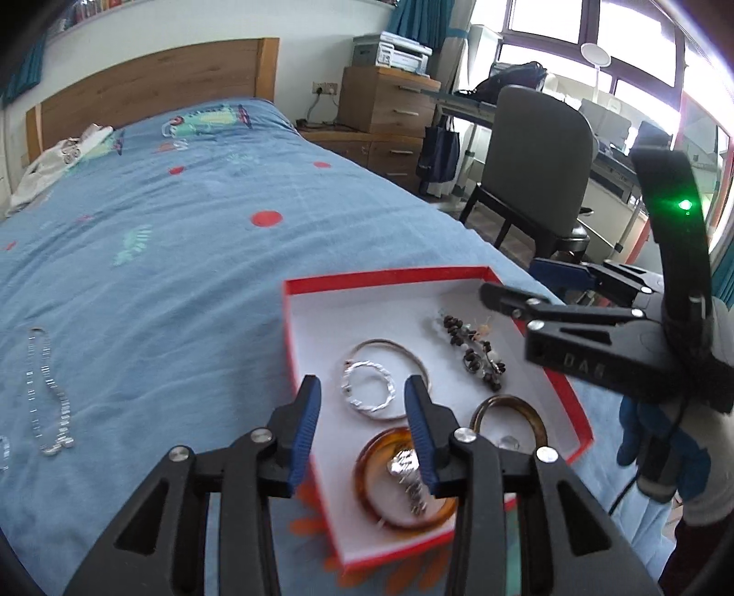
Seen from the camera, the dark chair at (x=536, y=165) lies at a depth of 0.685 m.
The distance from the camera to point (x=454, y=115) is 1.125 m.
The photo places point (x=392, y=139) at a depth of 1.459 m.
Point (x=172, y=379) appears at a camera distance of 0.174 m.
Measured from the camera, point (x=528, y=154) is 0.693 m away.
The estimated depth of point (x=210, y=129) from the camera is 0.815 m.
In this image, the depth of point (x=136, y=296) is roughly 0.222 m.
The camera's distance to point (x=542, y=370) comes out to 0.207 m.
